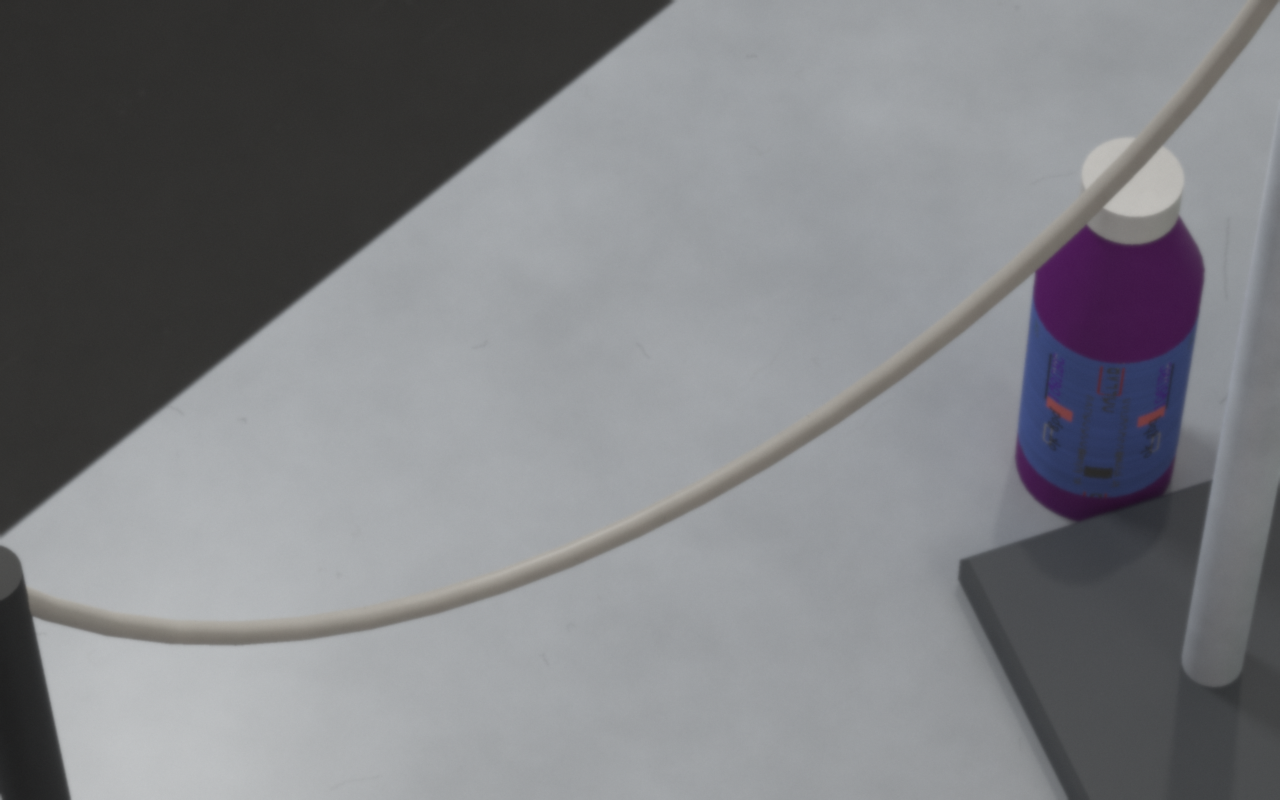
- In this picture, how far from the camera is point (x=1102, y=706) in m? Digits only.
= 1.33
- Point (x=146, y=198) vs point (x=1159, y=624): is the first one nearer the camera?
= No
- What distance is the bottle at (x=1111, y=347) from the camera at in m? Digits only.
= 1.32
